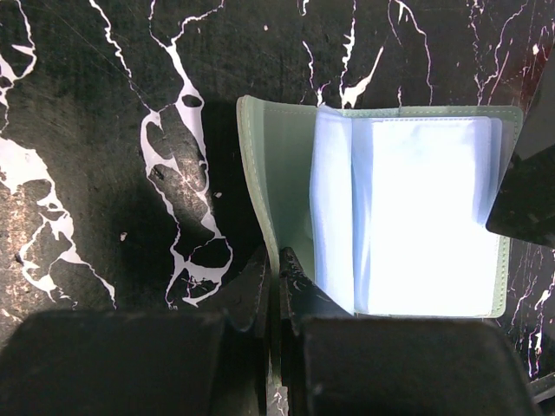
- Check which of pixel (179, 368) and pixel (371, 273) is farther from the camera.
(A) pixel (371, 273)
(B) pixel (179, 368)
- A
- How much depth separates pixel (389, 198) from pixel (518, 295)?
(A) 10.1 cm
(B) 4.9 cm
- A
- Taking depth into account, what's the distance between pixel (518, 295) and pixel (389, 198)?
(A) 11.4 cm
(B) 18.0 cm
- B
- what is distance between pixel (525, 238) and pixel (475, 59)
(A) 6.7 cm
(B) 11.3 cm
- B
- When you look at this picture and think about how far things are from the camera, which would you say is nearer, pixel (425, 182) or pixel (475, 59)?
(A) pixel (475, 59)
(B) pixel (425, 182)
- B
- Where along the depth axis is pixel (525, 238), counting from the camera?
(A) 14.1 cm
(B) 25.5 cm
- A
